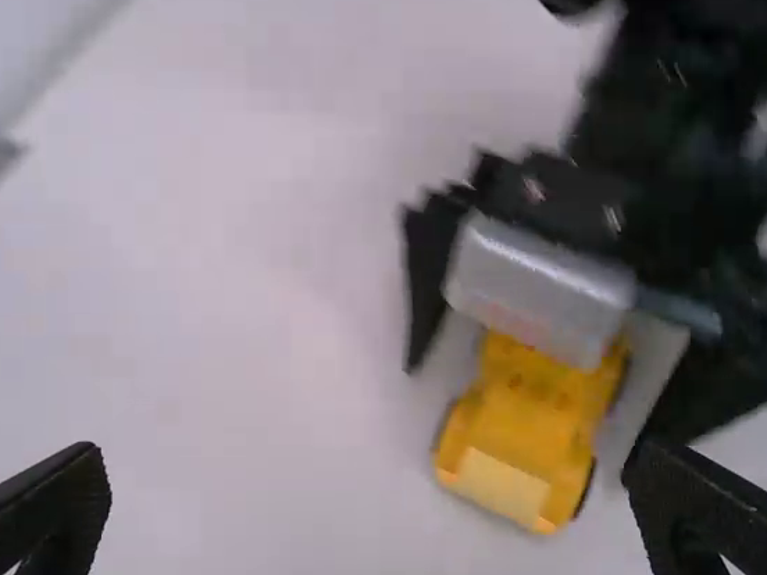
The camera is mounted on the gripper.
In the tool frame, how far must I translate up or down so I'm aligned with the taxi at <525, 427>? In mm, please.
Shift 75 mm down.
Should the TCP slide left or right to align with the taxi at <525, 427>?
Looks like right.
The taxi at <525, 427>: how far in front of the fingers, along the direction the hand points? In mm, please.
The taxi at <525, 427>: 94 mm.
